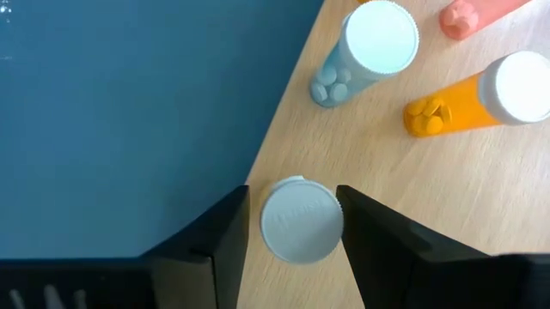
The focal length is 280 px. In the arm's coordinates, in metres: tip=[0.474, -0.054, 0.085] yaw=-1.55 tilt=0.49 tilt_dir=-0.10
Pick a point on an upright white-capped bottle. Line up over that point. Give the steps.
Upright white-capped bottle: at (301, 221)
Where the gripper would land: (300, 201)
Error right in the image: about -0.003 m
Error up in the image: about -0.005 m
Image right, in the arm's axes = (cos(yaw), sin(yaw)) = (cos(-1.55), sin(-1.55)) = (0.021, -1.000)
Image up, in the arm's axes = (-sin(yaw), cos(yaw)) = (1.000, 0.021)
Move = error right * image right + error up * image up = -0.003 * (0.021, -1.000) + (-0.005) * (1.000, 0.021) = (-0.005, 0.003) m
Target = tip + move = (0.474, -0.054) + (-0.005, 0.003) = (0.469, -0.051) m
Length of the move = sqrt((-0.005)^2 + 0.003^2) = 0.006 m
Lined up before moving (within 0.02 m)? 0.006 < 0.02, so yes
